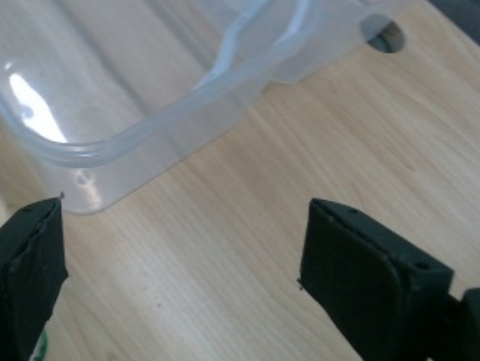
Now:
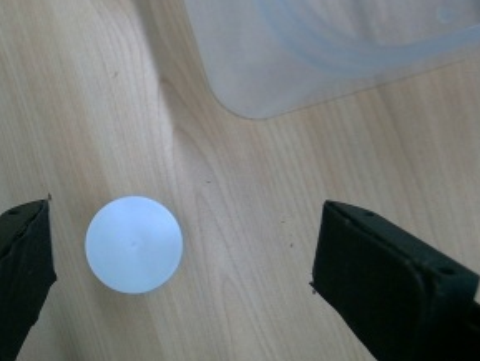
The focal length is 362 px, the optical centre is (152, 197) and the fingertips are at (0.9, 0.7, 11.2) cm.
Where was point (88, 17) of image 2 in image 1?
out of view
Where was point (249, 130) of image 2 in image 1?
[93, 223]
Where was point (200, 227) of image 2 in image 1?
[74, 318]
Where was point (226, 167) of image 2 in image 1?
[82, 258]
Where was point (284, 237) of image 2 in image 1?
[150, 300]
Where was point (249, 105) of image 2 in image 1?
[87, 204]
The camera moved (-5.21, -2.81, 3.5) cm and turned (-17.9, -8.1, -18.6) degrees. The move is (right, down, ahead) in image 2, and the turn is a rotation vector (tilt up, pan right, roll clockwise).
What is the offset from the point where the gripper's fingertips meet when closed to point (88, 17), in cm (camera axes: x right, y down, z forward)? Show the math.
Same point in image 1: out of view, so can't triangulate
Depth ~ 19.9 cm
Right of the camera = (x - centre x) * depth / focal length = (88 - 152) * 19.9 / 362 = -3.5 cm
Down from the camera = (y - centre y) * depth / focal length = (17 - 197) * 19.9 / 362 = -9.9 cm
Offset = (right, down, depth) - fingertips = (-3.5, -9.9, 19.9) - (0.9, 0.7, 11.2) = (-4.4, -10.6, 8.7) cm
Between the fingers? no
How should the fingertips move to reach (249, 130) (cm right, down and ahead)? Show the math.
Same point in image 1: (93, 223)
Lens distortion: small
Corrected for the turn = (93, 223) rotated by (17.9, 8.1, 18.6) degrees = (156, 98)
Parallax in x = 156 - 249 = -93 px
Pixels from centre = 156 - 152 = 4 px
Depth = (focal length * move right - pixels from centre * move ahead) / parallax = (362 * (-5.21) - 4 * 3.5) / (-93) = (-1886.02 - 14) / (-93) = -1900.02 / (-93) = 20.4 cm
Right of the camera = (x - centre x) * depth / focal length = (249 - 152) * 20.4 / 362 = 5.5 cm
Down from the camera = (y - centre y) * depth / focal length = (130 - 197) * 20.4 / 362 = -3.8 cm
Offset = (right, down, depth) - fingertips = (5.5, -3.8, 20.4) - (0.9, 0.7, 11.2) = (4.6, -4.5, 9.2) cm
Between the fingers? no
